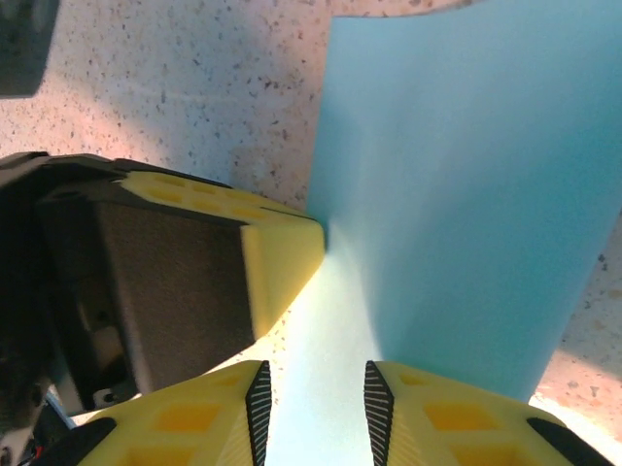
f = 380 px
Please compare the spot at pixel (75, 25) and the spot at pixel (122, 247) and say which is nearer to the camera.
The spot at pixel (122, 247).

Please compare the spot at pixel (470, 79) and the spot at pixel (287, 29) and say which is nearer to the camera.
The spot at pixel (470, 79).

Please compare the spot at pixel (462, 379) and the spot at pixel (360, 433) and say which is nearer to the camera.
The spot at pixel (462, 379).

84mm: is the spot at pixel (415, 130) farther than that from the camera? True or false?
True.

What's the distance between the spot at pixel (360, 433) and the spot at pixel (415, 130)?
111mm.

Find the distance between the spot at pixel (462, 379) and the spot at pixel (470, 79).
84mm.

